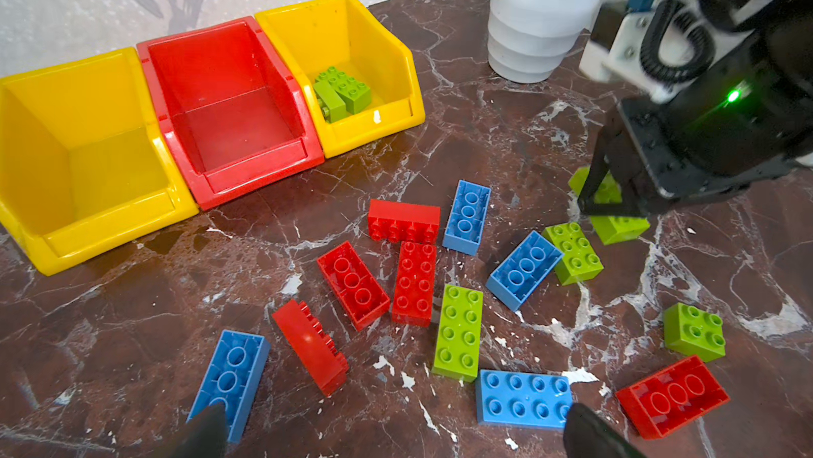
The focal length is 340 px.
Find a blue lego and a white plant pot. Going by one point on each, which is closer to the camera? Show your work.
Blue lego: pixel (231, 379), depth ~ 24.4 cm
White plant pot: pixel (539, 17), depth ~ 38.2 cm
Depths: 24.4 < 38.2
Answer: blue lego
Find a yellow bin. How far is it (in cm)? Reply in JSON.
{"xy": [82, 186], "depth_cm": 34.4}
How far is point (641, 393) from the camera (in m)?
0.249
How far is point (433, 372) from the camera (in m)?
0.261
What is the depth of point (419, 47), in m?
0.499
